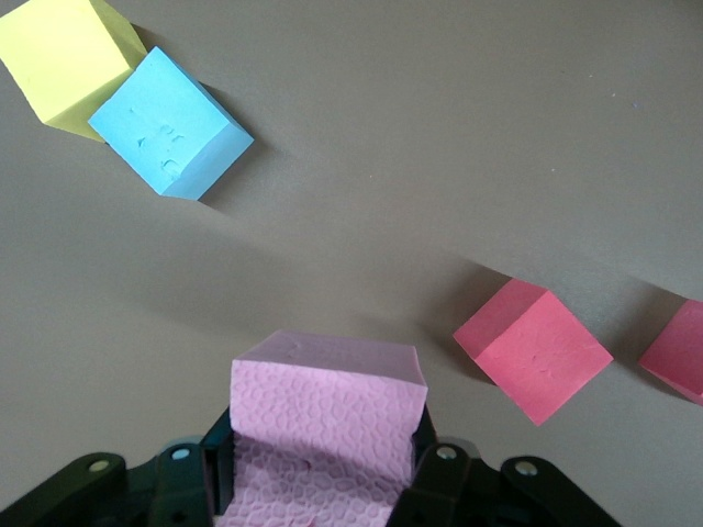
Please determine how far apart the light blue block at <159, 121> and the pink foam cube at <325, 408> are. 8.0 inches
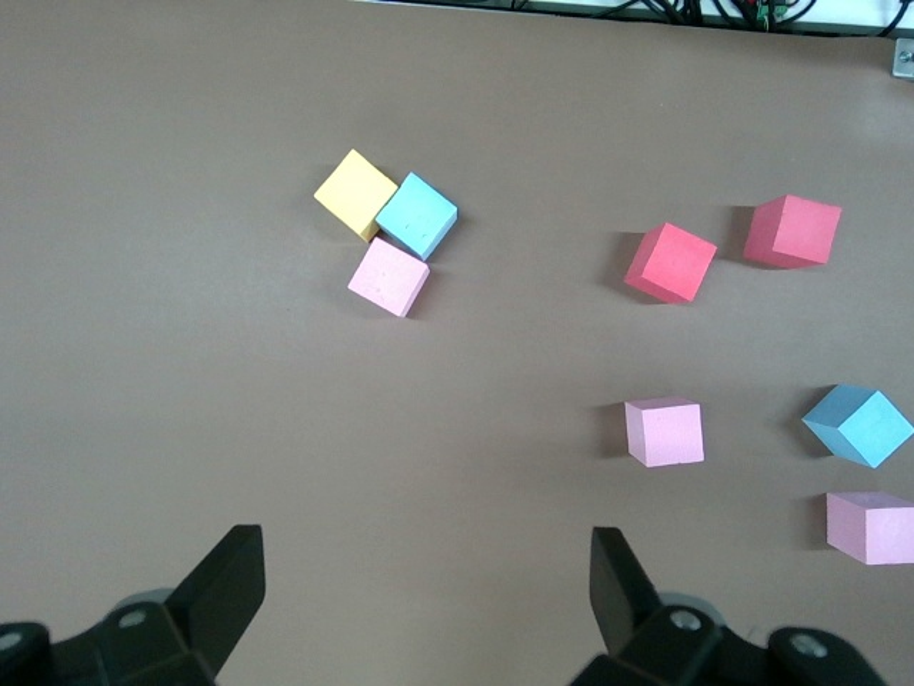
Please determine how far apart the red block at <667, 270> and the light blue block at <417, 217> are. 10.3 inches
